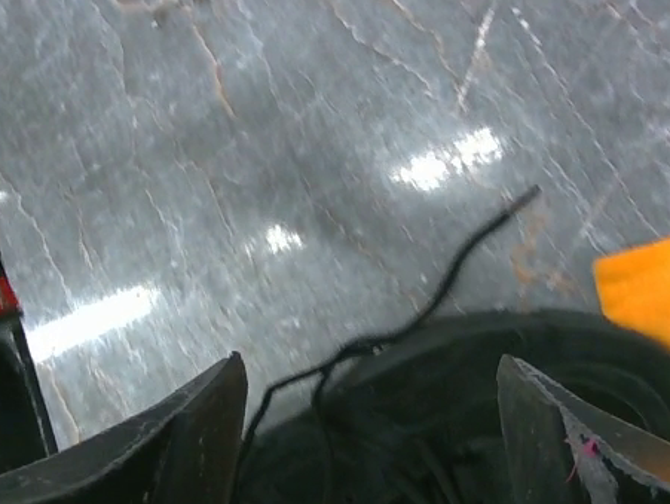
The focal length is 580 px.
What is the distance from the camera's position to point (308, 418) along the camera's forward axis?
24.0cm

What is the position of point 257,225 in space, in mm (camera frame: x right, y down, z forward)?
(-40, -13, 309)

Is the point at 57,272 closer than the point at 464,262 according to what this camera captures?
No

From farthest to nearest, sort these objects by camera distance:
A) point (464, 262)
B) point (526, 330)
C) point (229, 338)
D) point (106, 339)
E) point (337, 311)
point (106, 339), point (229, 338), point (337, 311), point (464, 262), point (526, 330)

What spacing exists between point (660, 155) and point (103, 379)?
31.6 cm

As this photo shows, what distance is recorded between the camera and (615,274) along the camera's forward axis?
0.239 m

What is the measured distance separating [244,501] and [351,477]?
4.2 centimetres

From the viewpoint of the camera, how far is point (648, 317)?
9.01 inches

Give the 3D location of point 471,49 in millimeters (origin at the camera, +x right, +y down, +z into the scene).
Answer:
(63, -92, 267)

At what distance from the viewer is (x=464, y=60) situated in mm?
269

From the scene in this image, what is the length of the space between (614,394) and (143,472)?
16.2cm

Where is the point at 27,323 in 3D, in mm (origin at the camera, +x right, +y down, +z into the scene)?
(-190, 45, 371)

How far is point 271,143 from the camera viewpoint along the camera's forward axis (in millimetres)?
306

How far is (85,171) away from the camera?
353 mm

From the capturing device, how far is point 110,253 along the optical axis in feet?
1.135

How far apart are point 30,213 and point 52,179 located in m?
0.027

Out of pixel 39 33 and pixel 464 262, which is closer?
pixel 464 262

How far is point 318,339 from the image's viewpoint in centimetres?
29.4

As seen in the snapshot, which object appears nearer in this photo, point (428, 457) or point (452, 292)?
point (428, 457)

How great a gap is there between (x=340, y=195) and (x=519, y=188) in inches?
3.39

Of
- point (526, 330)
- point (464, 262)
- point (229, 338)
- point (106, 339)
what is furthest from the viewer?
point (106, 339)

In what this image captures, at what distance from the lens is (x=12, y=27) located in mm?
376

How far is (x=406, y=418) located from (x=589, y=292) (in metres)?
0.102
